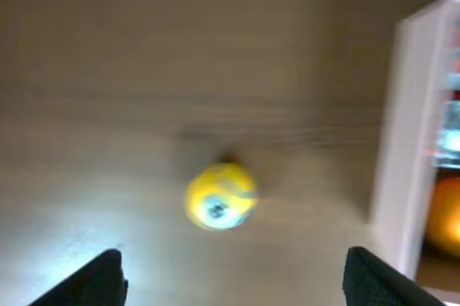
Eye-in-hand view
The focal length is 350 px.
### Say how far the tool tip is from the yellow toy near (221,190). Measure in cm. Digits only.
19.6

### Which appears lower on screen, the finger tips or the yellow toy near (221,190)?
the finger tips

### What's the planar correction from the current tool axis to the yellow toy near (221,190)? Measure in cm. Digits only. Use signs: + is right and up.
-1.4, -9.0

